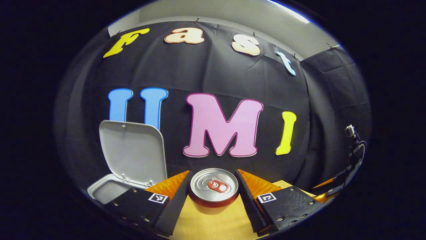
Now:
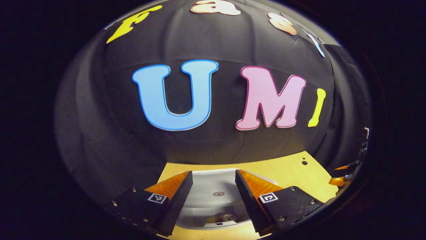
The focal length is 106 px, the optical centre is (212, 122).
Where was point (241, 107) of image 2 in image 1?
[188, 134]
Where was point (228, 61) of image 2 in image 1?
[177, 89]
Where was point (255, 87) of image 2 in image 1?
[200, 113]
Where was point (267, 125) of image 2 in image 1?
[219, 154]
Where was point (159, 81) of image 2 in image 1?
[124, 103]
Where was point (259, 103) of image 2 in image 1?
[206, 130]
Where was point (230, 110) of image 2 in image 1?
[178, 136]
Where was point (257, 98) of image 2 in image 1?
[203, 125]
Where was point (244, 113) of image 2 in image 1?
[190, 140]
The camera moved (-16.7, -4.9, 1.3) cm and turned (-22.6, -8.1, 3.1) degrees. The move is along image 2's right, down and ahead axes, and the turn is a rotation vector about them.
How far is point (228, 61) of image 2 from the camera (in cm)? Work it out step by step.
Match in image 1: (177, 89)
Lens distortion: too large to triangulate
Depth by eye ≈ 33.4 cm
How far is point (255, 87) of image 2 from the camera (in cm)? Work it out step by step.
Match in image 1: (200, 113)
Lens distortion: too large to triangulate
Depth by eye ≈ 37.6 cm
